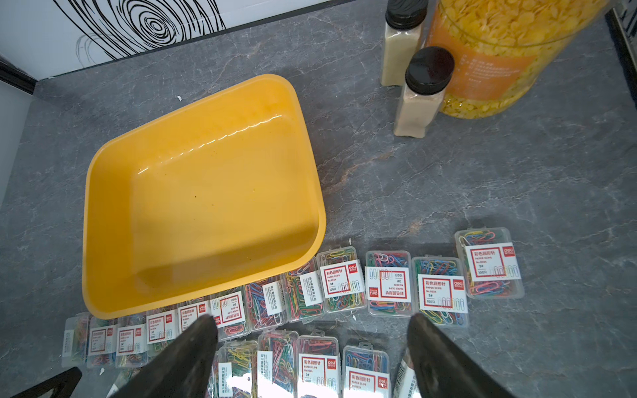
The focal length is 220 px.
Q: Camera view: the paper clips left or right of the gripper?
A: right
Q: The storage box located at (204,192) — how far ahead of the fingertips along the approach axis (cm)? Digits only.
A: 27.0
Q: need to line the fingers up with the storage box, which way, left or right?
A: left
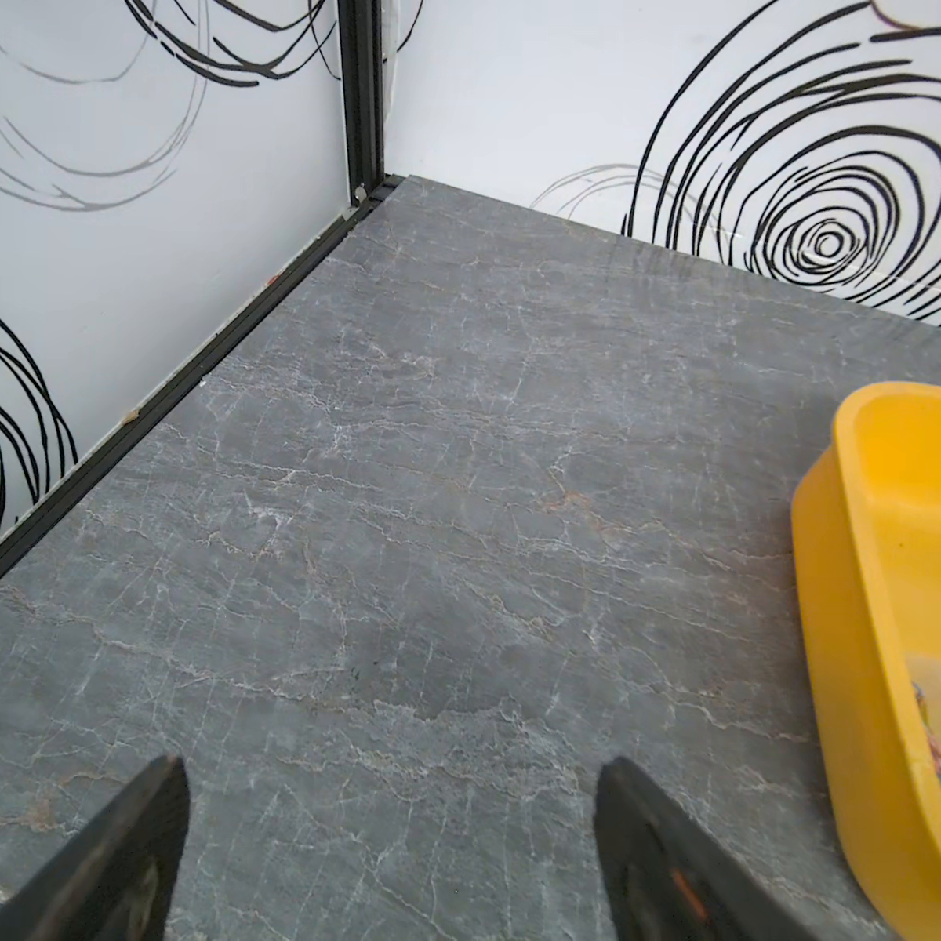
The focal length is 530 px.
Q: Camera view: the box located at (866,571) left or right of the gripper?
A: right
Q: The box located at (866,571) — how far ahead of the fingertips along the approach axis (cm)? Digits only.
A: 11.1
